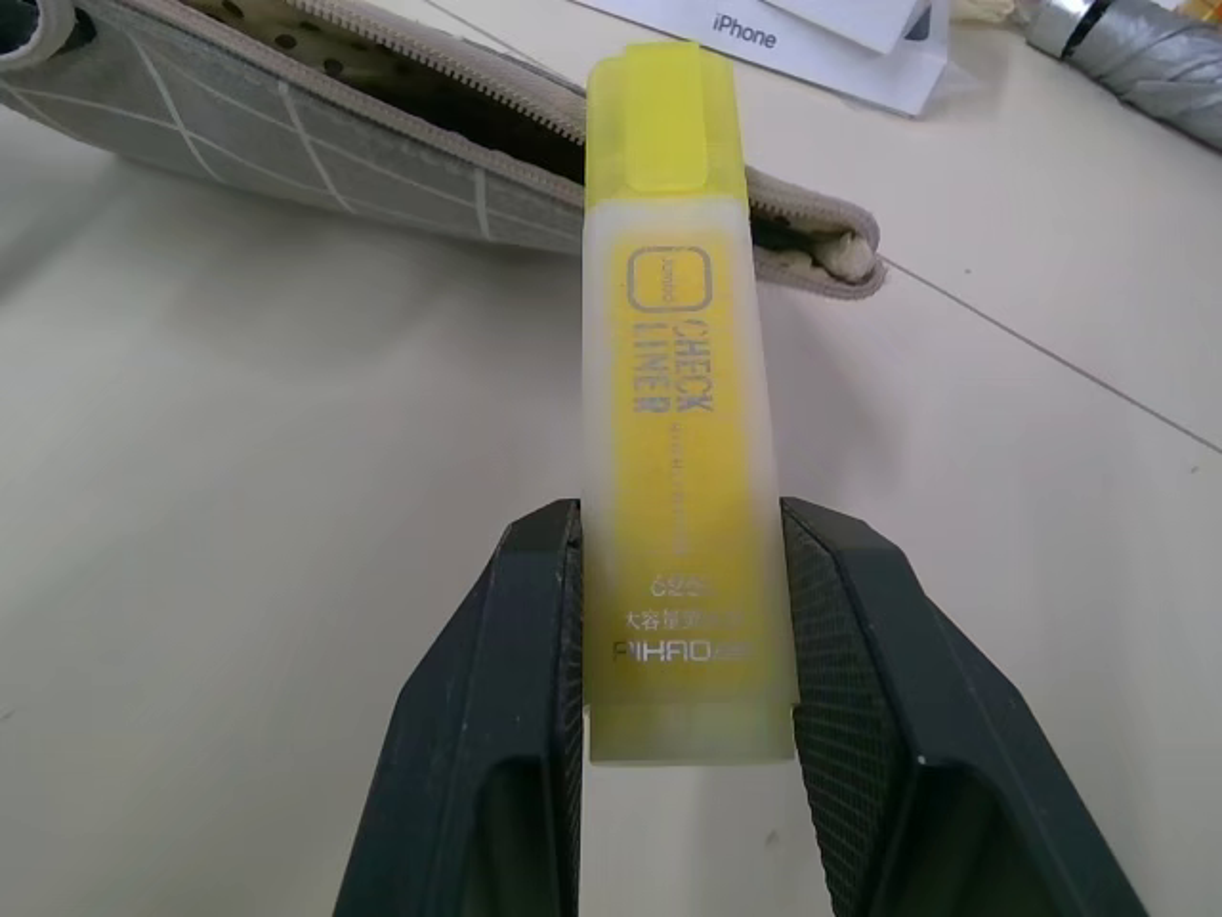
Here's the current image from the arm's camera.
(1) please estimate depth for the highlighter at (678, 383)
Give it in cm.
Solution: Looks like 9.8 cm.
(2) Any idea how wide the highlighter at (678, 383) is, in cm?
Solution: Just about 2.4 cm.
